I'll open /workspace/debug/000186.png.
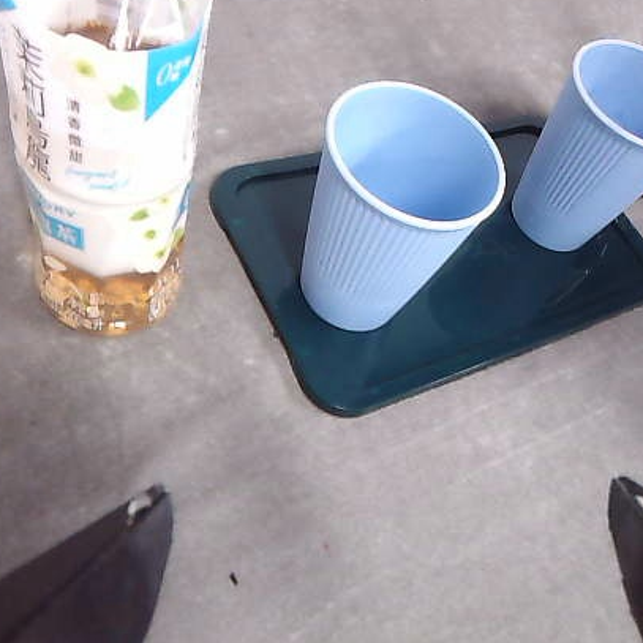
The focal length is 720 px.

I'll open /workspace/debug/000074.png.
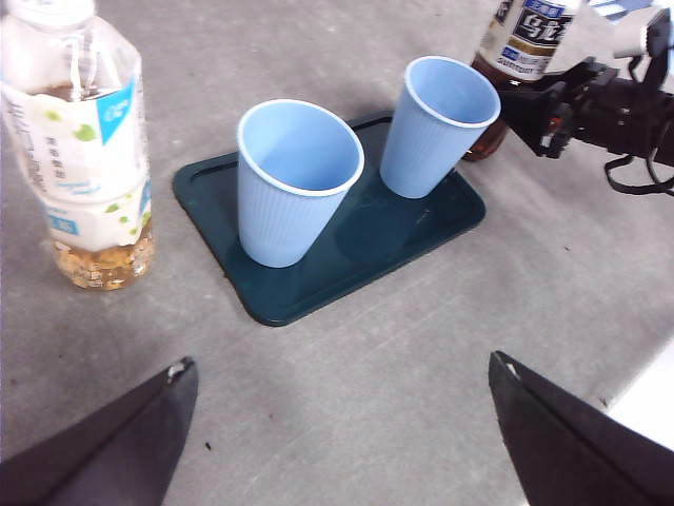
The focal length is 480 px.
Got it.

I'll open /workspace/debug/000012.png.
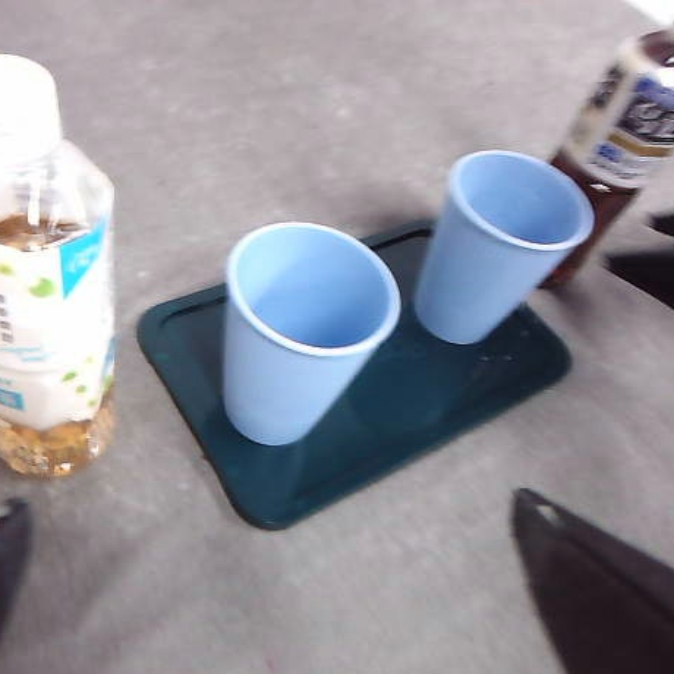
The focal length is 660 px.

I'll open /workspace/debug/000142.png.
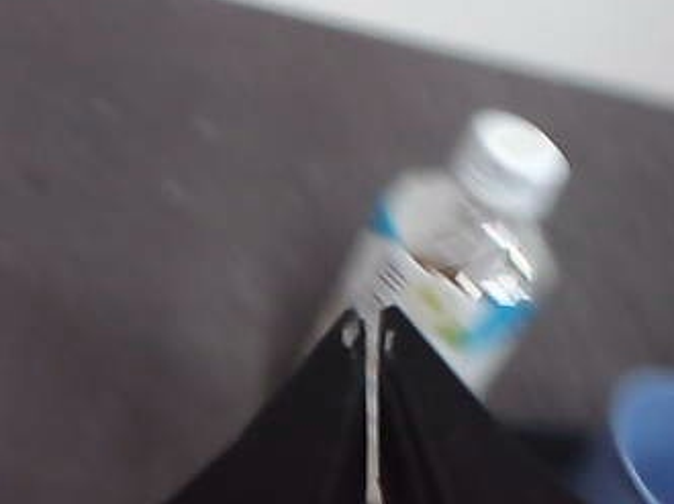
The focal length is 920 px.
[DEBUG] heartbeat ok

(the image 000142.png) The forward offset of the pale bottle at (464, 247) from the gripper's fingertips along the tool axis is 0.17 m.
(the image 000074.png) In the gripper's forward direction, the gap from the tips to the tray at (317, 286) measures 0.24 m.
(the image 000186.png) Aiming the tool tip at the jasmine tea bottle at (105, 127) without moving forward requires 0.09 m to the left and 0.05 m up.
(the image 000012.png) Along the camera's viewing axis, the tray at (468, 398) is 0.43 m out.
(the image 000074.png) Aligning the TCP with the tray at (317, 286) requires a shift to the left.
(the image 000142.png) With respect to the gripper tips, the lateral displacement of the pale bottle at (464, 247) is 0.03 m to the right.
